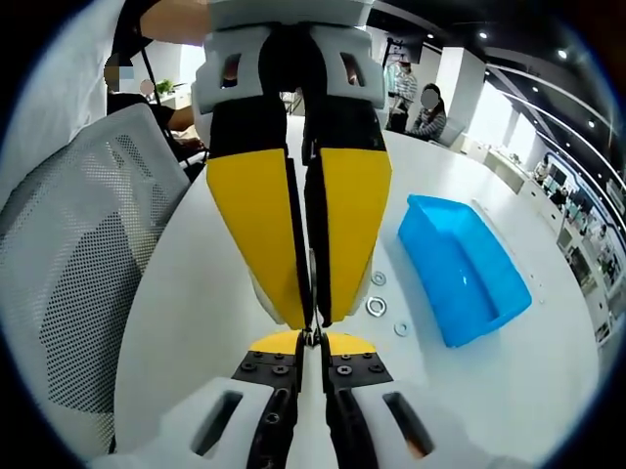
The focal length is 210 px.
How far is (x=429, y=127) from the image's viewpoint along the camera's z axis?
4.926 ft

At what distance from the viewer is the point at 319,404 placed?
10.6 cm

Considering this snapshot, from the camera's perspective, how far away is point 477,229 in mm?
214

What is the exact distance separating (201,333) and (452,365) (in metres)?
0.212

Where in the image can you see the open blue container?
(460,269)

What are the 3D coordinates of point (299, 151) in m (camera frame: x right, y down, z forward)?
(-0.028, -0.172, 0.382)

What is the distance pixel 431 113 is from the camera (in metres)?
1.409

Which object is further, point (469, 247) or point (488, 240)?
point (469, 247)

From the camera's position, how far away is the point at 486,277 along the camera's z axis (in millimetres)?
192

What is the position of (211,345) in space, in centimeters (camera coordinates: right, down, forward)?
(-7.5, 7.8, 12.4)

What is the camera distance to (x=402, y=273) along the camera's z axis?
7.83 inches

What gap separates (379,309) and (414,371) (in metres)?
0.065

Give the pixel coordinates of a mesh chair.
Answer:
(69, 282)

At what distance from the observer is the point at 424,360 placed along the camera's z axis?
0.133 m

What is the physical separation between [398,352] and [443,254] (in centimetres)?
9.4

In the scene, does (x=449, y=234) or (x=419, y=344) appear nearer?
(x=419, y=344)

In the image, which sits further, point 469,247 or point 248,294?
point 469,247

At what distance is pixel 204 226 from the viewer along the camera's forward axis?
208 mm

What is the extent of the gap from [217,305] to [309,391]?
0.096 m
